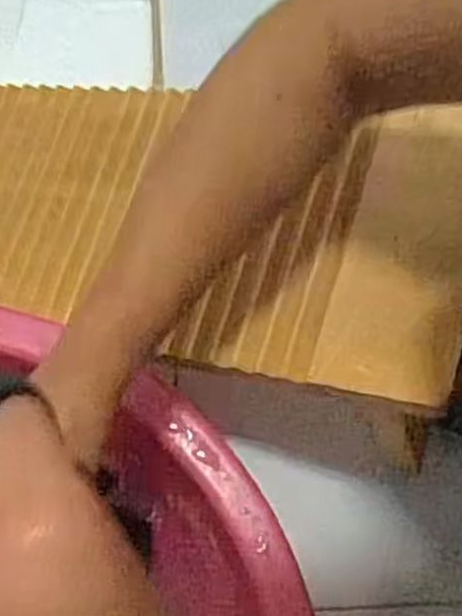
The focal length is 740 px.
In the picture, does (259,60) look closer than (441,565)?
Yes

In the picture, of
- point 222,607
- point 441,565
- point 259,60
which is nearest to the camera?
point 259,60

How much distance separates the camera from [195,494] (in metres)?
0.466

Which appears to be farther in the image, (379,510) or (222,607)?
(379,510)

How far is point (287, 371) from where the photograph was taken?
1.474ft

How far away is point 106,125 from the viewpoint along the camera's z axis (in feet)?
1.875

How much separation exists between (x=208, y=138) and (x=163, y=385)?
0.164 m

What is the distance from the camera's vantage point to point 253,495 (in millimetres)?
460

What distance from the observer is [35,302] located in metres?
0.544

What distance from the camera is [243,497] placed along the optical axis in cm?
46.0

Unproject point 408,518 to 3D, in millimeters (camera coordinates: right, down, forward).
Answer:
(145, 173, 599)

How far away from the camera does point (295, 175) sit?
0.372 meters

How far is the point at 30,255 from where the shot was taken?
0.561 m

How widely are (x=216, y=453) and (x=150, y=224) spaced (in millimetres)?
151

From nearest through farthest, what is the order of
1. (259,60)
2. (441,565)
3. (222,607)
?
1. (259,60)
2. (222,607)
3. (441,565)

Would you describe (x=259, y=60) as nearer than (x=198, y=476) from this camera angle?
Yes

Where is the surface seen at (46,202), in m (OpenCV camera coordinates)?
(-0.139, -0.077, 0.574)

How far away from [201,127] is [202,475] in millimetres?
210

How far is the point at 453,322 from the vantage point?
0.440 metres

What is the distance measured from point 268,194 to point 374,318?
0.379ft

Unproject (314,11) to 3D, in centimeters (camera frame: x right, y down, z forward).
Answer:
(3.6, -12.7, 36.0)

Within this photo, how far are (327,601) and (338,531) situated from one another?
0.189ft

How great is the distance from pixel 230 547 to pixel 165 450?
75 mm
